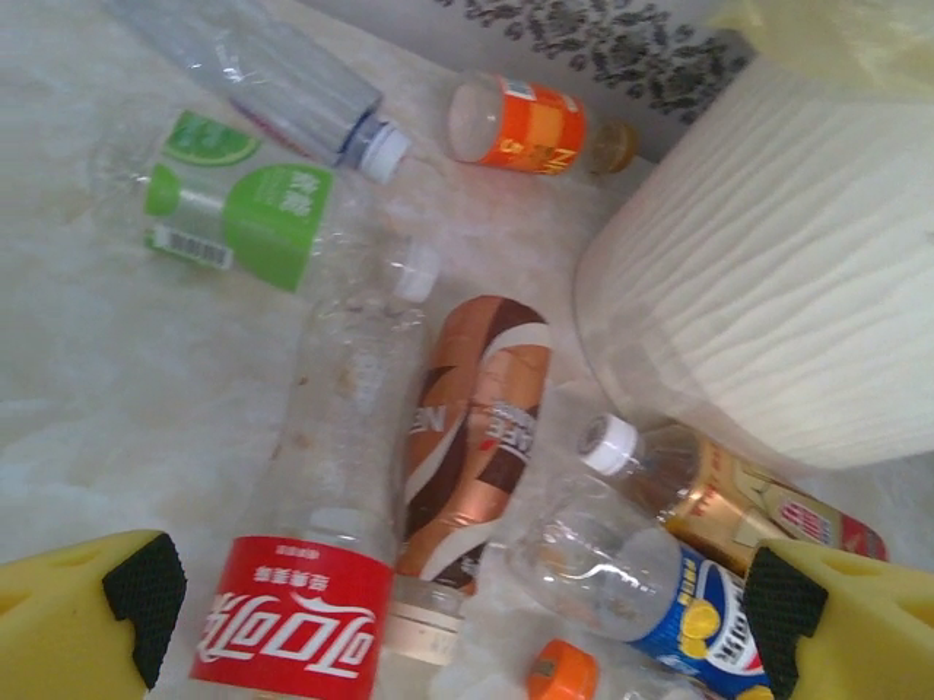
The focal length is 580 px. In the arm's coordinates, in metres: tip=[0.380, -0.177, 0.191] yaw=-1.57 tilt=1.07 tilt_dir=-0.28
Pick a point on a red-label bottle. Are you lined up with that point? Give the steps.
Red-label bottle: at (292, 627)
Going straight down, the gripper lands at: (293, 628)
Gap right in the picture ≈ 0.000 m
Gap up in the picture ≈ 0.000 m
Picture right, in the arm's axes = (cos(yaw), sin(yaw)) = (cos(-1.57), sin(-1.57)) = (0.001, -1.000)
Picture up, in the arm's axes = (-sin(yaw), cos(yaw)) = (1.000, 0.001)
Move = gap right × picture right + gap up × picture up = 0.000 × (0.001, -1.000) + 0.000 × (1.000, 0.001) = (0.000, 0.000) m
Goal = tip + move = (0.380, -0.177) + (0.000, 0.000) = (0.380, -0.177) m
Length of the move = √(0.000² + 0.000²) = 0.000 m
Lined up (within 0.02 m)? 0.000 < 0.02, so yes
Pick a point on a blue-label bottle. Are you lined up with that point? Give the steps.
Blue-label bottle: at (664, 584)
Going straight down, the gripper lands at: (293, 628)
Gap right in the picture ≈ 0.160 m
Gap up in the picture ≈ 0.027 m
Picture right, in the arm's axes = (cos(yaw), sin(yaw)) = (cos(-1.57), sin(-1.57)) = (0.001, -1.000)
Picture up, in the arm's axes = (-sin(yaw), cos(yaw)) = (1.000, 0.001)
Move = gap right × picture right + gap up × picture up = 0.160 × (0.001, -1.000) + 0.027 × (1.000, 0.001) = (0.027, -0.160) m
Goal = tip + move = (0.380, -0.177) + (0.027, -0.160) = (0.407, -0.337) m
Length of the move = √(0.027² + (-0.160)²) = 0.162 m
Lined up (within 0.02 m)? 0.162 ≥ 0.02, so no
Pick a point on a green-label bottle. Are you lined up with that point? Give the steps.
Green-label bottle: at (241, 204)
Going straight down, the gripper lands at: (293, 628)
Gap right in the picture ≈ -0.049 m
Gap up in the picture ≈ 0.167 m
Picture right, in the arm's axes = (cos(yaw), sin(yaw)) = (cos(-1.57), sin(-1.57)) = (0.001, -1.000)
Picture up, in the arm's axes = (-sin(yaw), cos(yaw)) = (1.000, 0.001)
Move = gap right × picture right + gap up × picture up = -0.049 × (0.001, -1.000) + 0.167 × (1.000, 0.001) = (0.167, 0.049) m
Goal = tip + move = (0.380, -0.177) + (0.167, 0.049) = (0.547, -0.128) m
Length of the move = √(0.167² + 0.049²) = 0.174 m
Lined up (within 0.02 m)? 0.174 ≥ 0.02, so no
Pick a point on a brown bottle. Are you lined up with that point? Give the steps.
Brown bottle: at (475, 438)
Going straight down, the gripper lands at: (293, 628)
Gap right in the picture ≈ 0.067 m
Gap up in the picture ≈ 0.081 m
Picture right, in the arm's axes = (cos(yaw), sin(yaw)) = (cos(-1.57), sin(-1.57)) = (0.001, -1.000)
Picture up, in the arm's axes = (-sin(yaw), cos(yaw)) = (1.000, 0.001)
Move = gap right × picture right + gap up × picture up = 0.067 × (0.001, -1.000) + 0.081 × (1.000, 0.001) = (0.081, -0.067) m
Goal = tip + move = (0.380, -0.177) + (0.081, -0.067) = (0.461, -0.244) m
Length of the move = √(0.081² + (-0.067)²) = 0.105 m
Lined up (within 0.02 m)? 0.105 ≥ 0.02, so no
